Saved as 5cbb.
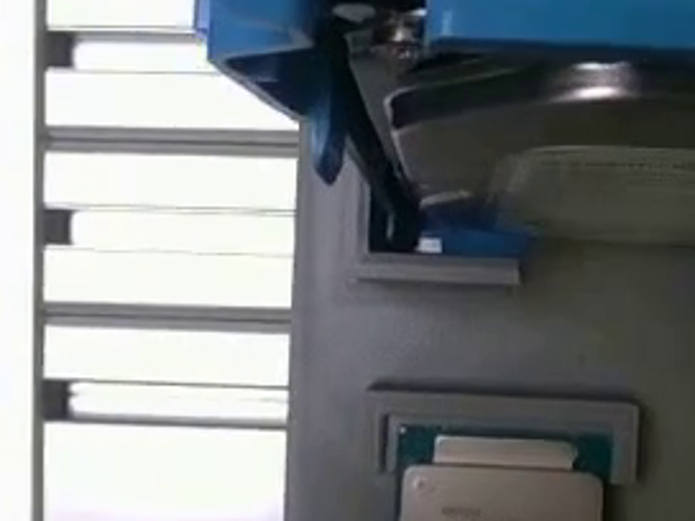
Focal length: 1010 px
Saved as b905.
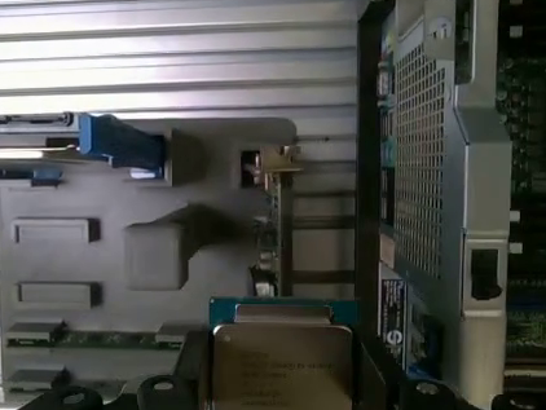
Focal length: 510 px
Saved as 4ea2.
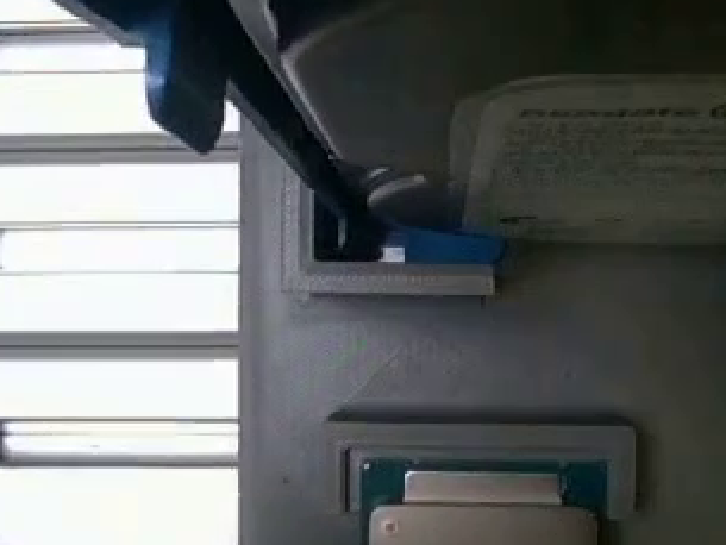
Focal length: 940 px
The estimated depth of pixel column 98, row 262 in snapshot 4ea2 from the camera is 0.195 m.
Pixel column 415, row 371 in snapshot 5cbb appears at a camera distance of 0.219 m.
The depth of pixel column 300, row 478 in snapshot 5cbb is 0.222 m.
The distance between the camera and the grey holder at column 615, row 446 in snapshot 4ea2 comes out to 0.167 m.
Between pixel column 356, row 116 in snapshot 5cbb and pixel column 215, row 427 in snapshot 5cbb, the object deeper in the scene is pixel column 215, row 427 in snapshot 5cbb.
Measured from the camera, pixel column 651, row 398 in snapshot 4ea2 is 0.177 m away.
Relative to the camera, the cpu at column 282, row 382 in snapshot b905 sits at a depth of 0.136 m.
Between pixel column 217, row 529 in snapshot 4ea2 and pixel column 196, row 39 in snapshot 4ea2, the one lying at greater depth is pixel column 217, row 529 in snapshot 4ea2.
